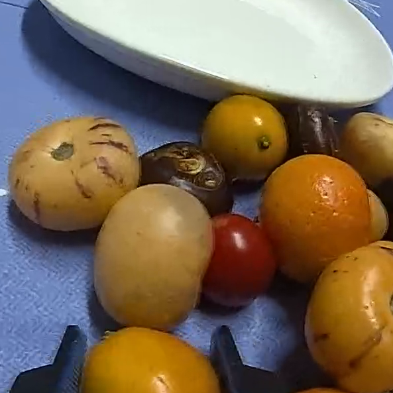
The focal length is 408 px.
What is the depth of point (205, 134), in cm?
16.4
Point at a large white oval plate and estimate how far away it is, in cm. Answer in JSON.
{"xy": [214, 9], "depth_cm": 27.1}
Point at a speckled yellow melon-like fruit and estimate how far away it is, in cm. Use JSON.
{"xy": [74, 173], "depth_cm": 12.6}
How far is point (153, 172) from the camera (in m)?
0.146
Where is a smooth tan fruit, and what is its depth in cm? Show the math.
Pixel: (154, 266)
Edges: (95, 243), (206, 270)
Span in the image = √((206 − 95)² + (270 − 243)²) = 114 px
True span ≈ 3.2 cm
Depth = focal length × true span / span in the image = 408 × 3.2 / 114 = 11.5 cm
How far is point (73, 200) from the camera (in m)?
0.127
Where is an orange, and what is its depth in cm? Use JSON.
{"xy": [318, 217], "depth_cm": 12.3}
